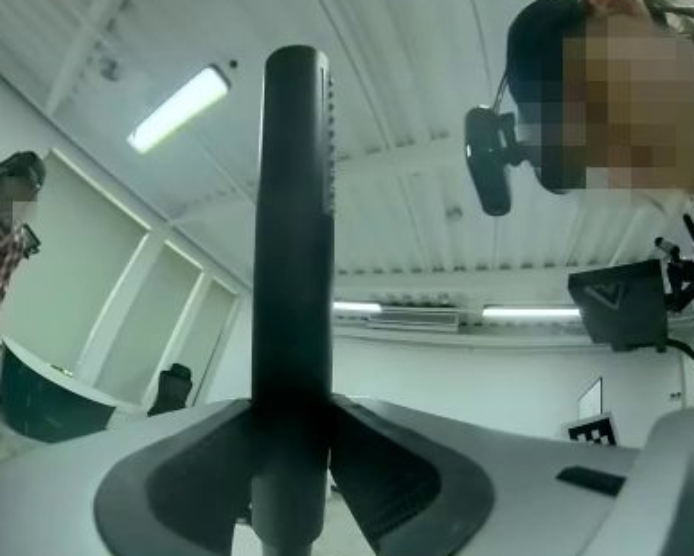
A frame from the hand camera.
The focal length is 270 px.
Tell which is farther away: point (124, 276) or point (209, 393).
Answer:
point (209, 393)
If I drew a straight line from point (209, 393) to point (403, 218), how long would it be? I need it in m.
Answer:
3.51
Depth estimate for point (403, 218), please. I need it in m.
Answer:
2.57
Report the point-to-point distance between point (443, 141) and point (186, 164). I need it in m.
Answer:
2.32
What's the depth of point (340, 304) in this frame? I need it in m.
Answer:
3.83
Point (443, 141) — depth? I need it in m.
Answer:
1.75
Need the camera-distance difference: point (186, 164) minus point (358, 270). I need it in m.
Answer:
-1.30
